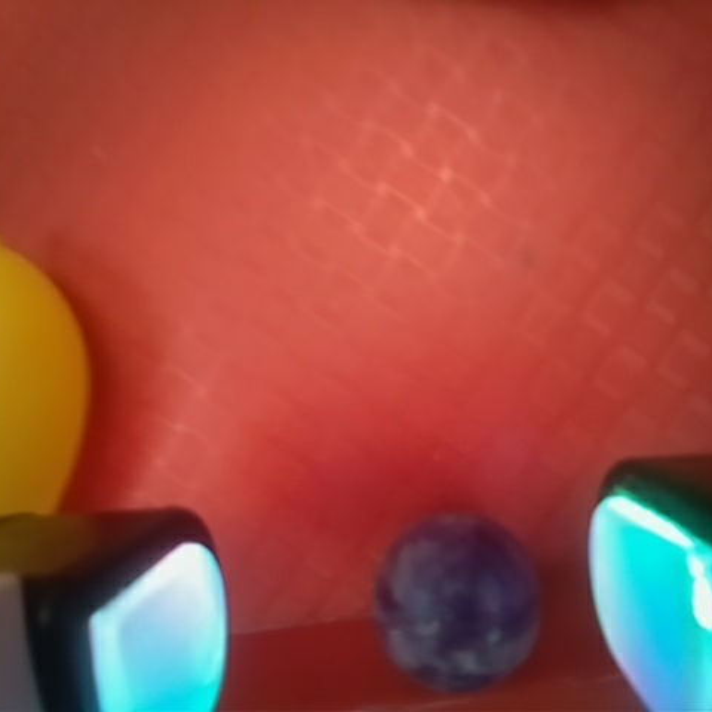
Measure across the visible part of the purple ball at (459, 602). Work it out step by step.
Real size ≈ 2.4 cm
Opposite edges: (376, 602), (540, 602)
Size in the image = 540 - 376 = 164 px
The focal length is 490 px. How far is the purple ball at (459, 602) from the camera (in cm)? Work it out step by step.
Depth = focal length · real size / size in the image = 490 · 2.4 / 164 = 7.2 cm
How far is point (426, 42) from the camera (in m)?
0.088
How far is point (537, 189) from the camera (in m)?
0.087
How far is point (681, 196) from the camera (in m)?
0.085
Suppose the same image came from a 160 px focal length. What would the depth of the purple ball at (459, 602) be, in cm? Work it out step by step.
Depth = focal length · real size / size in the image = 160 · 2.4 / 164 = 2.3 cm
